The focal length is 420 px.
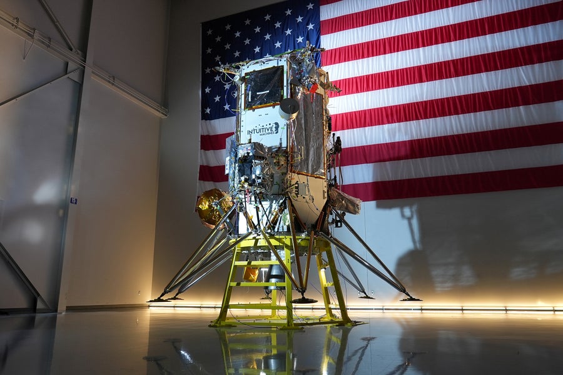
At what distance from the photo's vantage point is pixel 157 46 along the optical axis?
11.3m

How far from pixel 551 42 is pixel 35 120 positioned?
9.52 m

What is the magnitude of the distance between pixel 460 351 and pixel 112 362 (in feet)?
6.77

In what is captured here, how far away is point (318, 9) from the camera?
977cm

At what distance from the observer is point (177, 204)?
10461 mm

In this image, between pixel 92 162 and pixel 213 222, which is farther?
pixel 92 162

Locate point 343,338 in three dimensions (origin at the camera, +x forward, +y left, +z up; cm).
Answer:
(334, -49, -120)

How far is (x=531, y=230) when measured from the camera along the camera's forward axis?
7.45m

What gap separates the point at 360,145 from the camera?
8688 millimetres

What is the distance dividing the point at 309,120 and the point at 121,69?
671cm

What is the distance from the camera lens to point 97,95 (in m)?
9.31

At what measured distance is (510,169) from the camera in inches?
300

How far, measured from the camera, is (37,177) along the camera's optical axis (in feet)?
24.9

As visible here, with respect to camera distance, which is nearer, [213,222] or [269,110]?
[269,110]

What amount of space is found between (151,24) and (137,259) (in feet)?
20.1

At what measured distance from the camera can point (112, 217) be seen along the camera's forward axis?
372 inches

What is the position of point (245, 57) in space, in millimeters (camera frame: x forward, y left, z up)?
(10344, 883, 3203)

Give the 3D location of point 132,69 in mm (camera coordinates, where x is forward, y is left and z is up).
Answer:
(10391, 3665, 2925)

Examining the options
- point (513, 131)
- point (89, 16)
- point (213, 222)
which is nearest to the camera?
point (213, 222)

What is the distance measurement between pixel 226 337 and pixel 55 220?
5.79 m

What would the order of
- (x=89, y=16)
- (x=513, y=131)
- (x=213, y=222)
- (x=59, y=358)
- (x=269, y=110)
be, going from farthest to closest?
1. (x=89, y=16)
2. (x=513, y=131)
3. (x=213, y=222)
4. (x=269, y=110)
5. (x=59, y=358)

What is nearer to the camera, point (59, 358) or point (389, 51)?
point (59, 358)

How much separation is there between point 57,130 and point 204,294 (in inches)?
184
